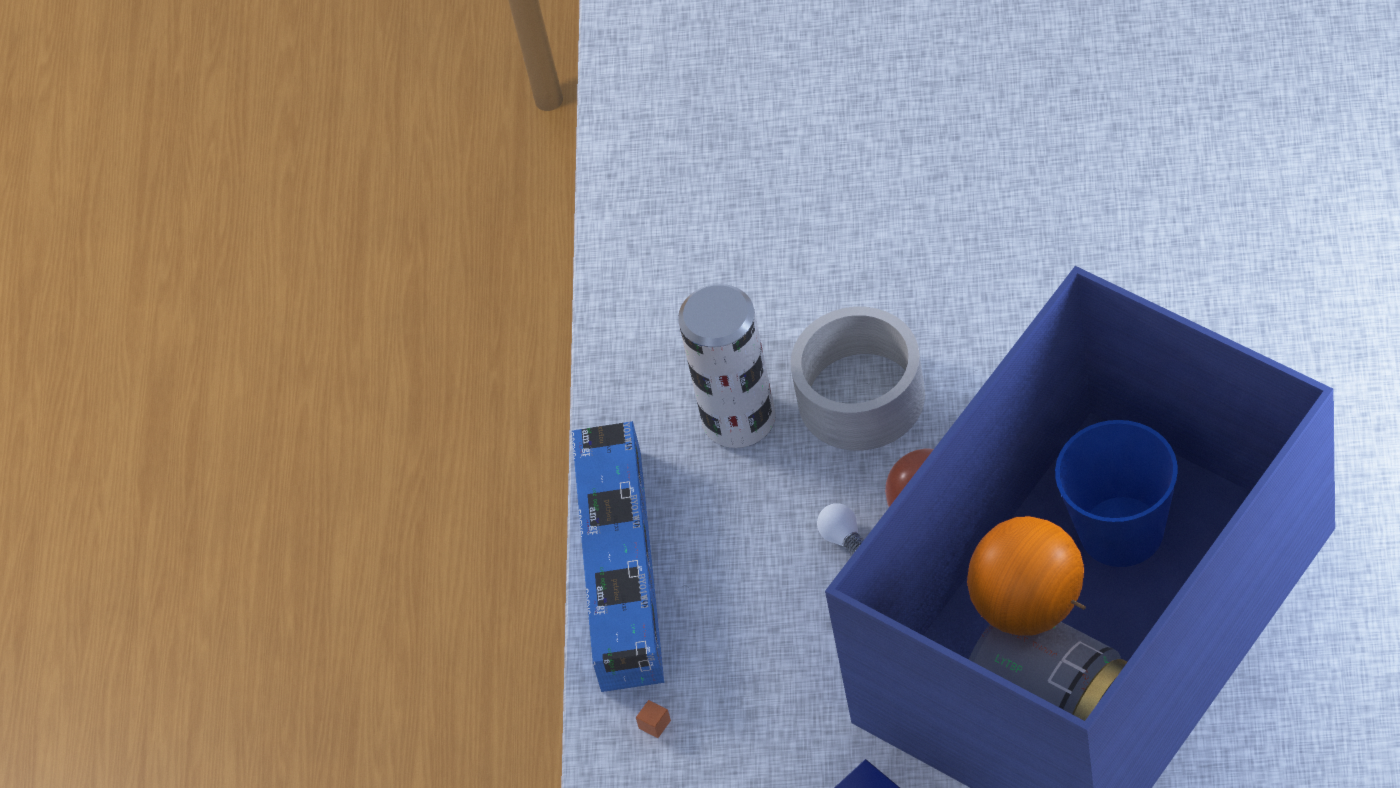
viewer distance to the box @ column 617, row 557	2.9 m
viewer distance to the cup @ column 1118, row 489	2.9 m
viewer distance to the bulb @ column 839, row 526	2.9 m
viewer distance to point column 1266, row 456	2.9 m
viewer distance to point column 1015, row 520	2.7 m
